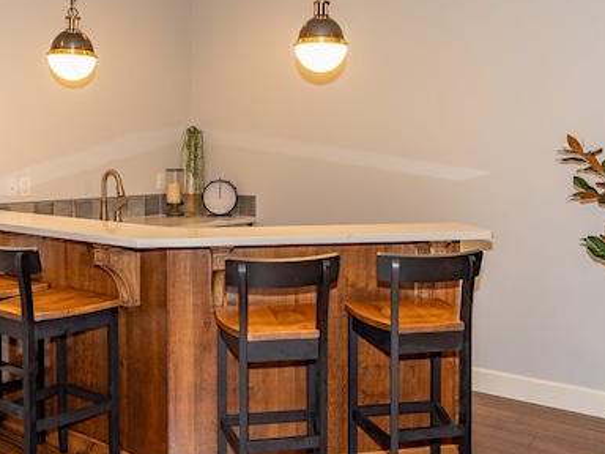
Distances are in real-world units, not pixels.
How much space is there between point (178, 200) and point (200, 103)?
0.80 metres

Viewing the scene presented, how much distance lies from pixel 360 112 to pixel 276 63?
79 centimetres

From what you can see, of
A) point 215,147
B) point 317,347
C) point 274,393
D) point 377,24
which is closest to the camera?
point 317,347

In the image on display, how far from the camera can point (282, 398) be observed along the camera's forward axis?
304cm

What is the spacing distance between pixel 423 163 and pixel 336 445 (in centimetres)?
190

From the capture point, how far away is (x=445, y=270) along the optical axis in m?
2.50

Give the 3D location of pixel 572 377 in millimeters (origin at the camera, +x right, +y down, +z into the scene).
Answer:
(1466, 814, 3867)

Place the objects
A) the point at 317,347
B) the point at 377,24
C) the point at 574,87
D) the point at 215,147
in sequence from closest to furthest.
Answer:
1. the point at 317,347
2. the point at 574,87
3. the point at 377,24
4. the point at 215,147

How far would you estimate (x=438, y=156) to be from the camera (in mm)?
4245

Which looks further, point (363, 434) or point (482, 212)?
point (482, 212)

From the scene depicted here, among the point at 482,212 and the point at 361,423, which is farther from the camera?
the point at 482,212

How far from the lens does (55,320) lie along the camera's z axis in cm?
285

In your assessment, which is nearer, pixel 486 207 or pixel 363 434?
pixel 363 434

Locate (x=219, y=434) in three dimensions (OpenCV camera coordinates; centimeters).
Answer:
(-33, 84, 296)

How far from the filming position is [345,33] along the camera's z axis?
4.60 meters

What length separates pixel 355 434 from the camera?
298cm

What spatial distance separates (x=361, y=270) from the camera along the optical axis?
120 inches

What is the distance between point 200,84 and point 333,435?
3.22m

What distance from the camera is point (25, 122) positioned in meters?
4.41

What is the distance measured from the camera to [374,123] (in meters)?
4.52

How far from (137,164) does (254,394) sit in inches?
104

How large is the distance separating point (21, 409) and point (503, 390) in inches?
102

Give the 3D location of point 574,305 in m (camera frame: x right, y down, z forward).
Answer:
(1.47, 0.42, 3.82)
